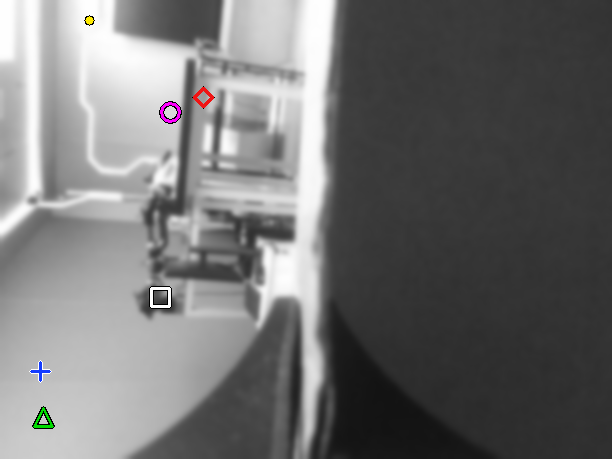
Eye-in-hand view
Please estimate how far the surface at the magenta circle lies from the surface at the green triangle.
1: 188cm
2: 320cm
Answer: 2
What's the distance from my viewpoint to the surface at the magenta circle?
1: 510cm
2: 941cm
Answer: 1
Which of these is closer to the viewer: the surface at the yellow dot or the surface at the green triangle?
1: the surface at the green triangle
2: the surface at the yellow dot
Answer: 1
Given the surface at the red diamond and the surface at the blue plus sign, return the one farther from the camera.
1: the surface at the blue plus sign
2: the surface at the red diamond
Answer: 1
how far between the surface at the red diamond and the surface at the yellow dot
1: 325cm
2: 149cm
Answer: 1
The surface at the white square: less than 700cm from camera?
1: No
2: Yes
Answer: 2
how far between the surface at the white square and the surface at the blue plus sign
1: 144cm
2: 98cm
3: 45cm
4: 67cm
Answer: 2
